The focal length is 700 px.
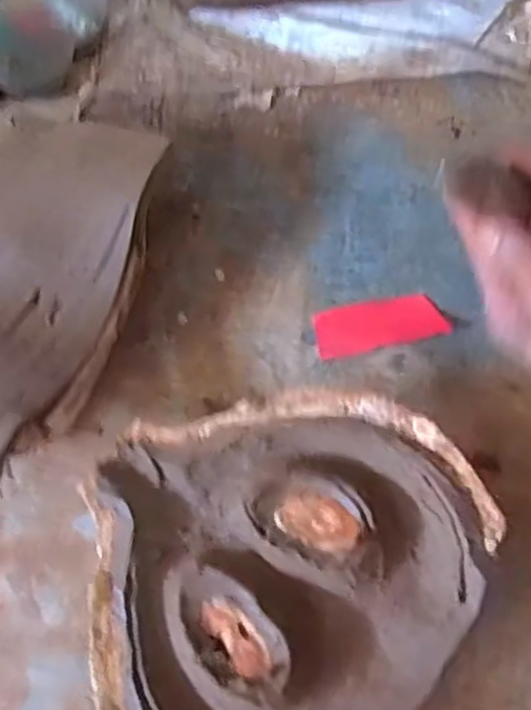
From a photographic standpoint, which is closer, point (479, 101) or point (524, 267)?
point (524, 267)

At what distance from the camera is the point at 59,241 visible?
1.913ft

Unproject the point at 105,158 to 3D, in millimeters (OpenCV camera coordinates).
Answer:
(-138, -171, 613)

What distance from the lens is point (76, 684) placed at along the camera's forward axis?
0.497 meters

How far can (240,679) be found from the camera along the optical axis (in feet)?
1.425

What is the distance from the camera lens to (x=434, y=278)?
606mm

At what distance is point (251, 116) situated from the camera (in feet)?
2.297

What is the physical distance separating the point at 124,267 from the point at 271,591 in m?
0.277

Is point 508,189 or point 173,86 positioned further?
point 173,86

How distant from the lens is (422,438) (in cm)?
48.0

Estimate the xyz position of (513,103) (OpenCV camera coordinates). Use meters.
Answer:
(0.242, -0.245, 0.673)

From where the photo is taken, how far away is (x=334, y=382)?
57.5cm

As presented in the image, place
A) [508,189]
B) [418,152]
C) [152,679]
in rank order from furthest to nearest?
[418,152] > [152,679] > [508,189]

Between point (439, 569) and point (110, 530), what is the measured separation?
225mm

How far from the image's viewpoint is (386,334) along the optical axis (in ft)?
1.906

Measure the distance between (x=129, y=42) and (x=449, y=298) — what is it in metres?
0.423

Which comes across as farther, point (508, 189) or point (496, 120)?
point (496, 120)

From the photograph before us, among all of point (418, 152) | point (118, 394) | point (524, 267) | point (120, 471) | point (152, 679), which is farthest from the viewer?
point (418, 152)

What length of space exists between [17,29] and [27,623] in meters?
0.529

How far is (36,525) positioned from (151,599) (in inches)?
5.06

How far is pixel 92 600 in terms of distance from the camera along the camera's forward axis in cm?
47.2

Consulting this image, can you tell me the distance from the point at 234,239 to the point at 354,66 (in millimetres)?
233

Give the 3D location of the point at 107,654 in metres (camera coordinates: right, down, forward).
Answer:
(-0.101, 0.193, 0.459)
